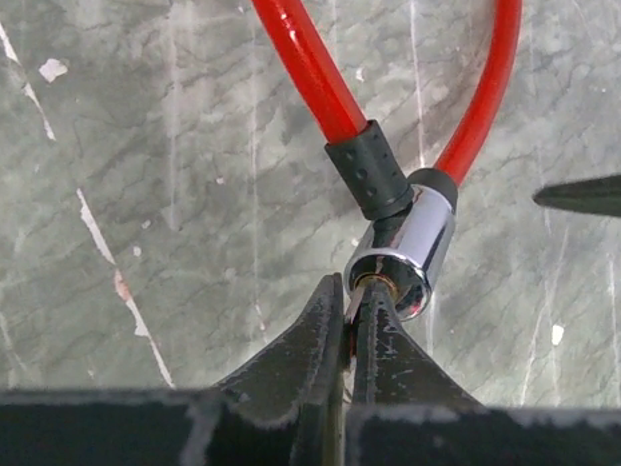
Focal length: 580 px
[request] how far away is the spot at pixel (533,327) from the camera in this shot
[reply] 27.1 cm
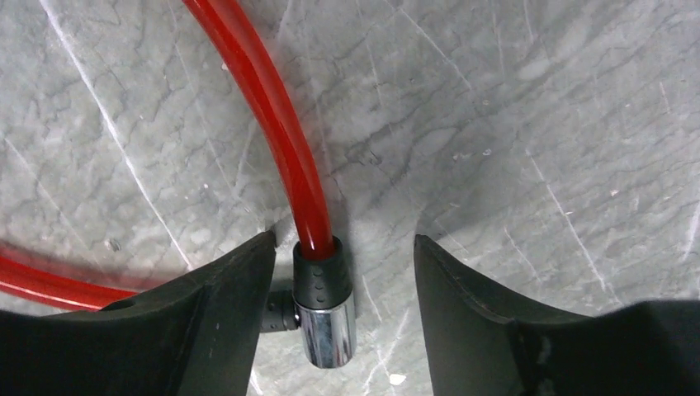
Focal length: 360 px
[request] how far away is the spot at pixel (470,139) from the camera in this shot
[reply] 13.0 cm
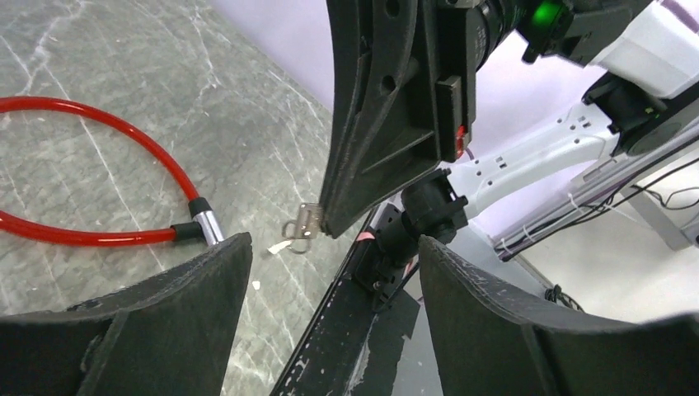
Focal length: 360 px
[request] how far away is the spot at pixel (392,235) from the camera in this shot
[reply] 51.3 cm
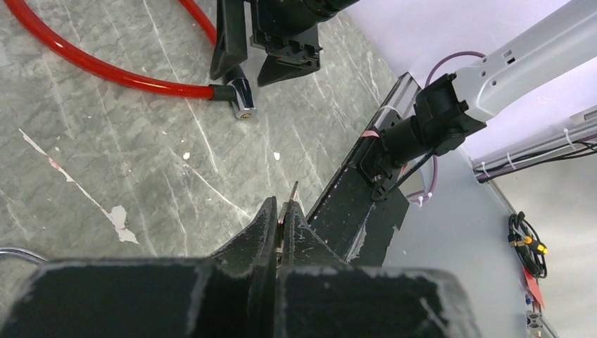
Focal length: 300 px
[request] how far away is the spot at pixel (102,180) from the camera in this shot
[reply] 23.3 cm
